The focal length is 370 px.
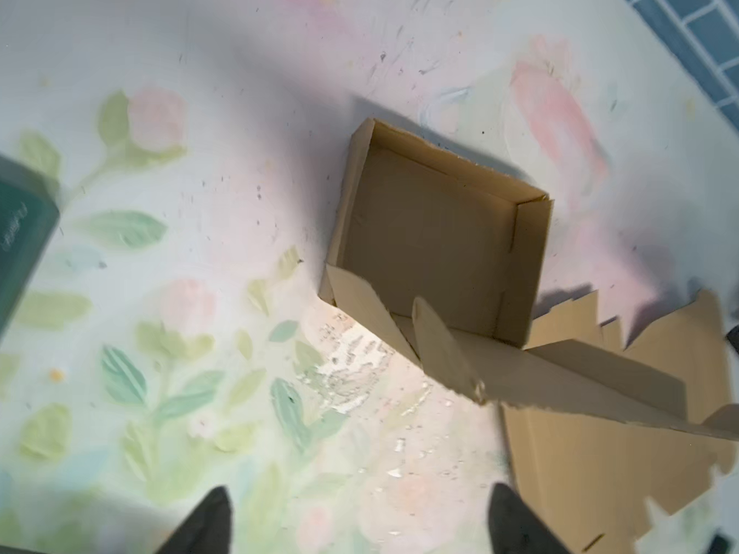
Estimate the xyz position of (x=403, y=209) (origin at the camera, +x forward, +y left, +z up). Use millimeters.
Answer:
(356, -31, 59)

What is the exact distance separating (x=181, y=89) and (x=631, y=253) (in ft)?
1.75

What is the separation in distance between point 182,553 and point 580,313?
0.46 meters

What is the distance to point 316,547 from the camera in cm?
32.2

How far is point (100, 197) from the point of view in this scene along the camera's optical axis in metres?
0.26

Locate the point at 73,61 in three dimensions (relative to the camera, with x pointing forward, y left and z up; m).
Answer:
(0.257, 0.209, 0.142)

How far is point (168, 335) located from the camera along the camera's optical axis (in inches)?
10.93

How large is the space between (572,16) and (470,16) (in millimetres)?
147

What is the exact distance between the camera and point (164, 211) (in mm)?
278

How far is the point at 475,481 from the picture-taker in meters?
0.39

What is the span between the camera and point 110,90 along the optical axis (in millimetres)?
265

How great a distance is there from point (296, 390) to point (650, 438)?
49.1cm

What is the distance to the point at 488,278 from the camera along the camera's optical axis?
39.3cm

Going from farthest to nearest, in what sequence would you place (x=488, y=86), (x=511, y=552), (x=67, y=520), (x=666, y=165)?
(x=666, y=165), (x=488, y=86), (x=67, y=520), (x=511, y=552)

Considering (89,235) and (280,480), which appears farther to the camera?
(280,480)

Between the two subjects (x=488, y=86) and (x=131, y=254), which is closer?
(x=131, y=254)

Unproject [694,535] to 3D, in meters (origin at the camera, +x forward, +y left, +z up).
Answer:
(0.548, -0.478, -0.354)

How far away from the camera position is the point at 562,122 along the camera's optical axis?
1.445 ft

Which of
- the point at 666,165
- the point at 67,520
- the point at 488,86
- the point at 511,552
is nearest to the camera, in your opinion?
the point at 511,552

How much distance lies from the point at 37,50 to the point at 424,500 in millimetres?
468

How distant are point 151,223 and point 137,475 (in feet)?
0.58

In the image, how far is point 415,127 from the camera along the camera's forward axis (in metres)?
0.36
